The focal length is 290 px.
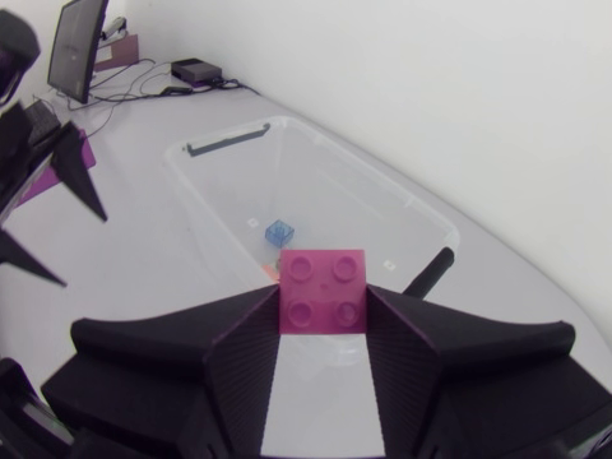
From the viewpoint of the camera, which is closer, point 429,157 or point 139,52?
point 429,157

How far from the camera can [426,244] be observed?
0.942 ft

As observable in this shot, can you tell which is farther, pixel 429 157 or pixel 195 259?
pixel 429 157

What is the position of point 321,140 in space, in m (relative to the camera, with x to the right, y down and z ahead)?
(0.019, -0.110, 0.348)

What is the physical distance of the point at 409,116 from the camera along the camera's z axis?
58.0 centimetres

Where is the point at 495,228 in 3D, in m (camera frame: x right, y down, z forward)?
(0.419, 0.003, 0.547)

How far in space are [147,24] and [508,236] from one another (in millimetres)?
2176

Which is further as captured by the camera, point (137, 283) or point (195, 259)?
point (195, 259)

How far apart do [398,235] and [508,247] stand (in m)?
0.41

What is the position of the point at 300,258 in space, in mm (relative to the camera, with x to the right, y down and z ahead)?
(-2, 10, 102)

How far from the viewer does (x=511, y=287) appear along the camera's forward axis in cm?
44.7

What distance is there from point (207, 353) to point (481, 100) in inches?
23.71

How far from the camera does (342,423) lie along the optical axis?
0.27m

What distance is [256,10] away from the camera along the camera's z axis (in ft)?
2.37

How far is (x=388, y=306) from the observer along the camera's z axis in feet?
0.24

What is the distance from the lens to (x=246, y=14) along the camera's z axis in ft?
2.48

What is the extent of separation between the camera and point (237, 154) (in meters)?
0.36

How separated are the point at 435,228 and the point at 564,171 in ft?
1.26

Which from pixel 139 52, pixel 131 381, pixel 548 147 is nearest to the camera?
pixel 131 381

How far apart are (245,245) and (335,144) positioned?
20.6cm

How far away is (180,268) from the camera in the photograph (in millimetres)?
390

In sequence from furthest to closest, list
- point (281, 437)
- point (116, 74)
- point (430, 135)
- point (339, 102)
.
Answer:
point (116, 74) > point (339, 102) > point (430, 135) > point (281, 437)

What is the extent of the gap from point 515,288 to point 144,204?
0.71 m
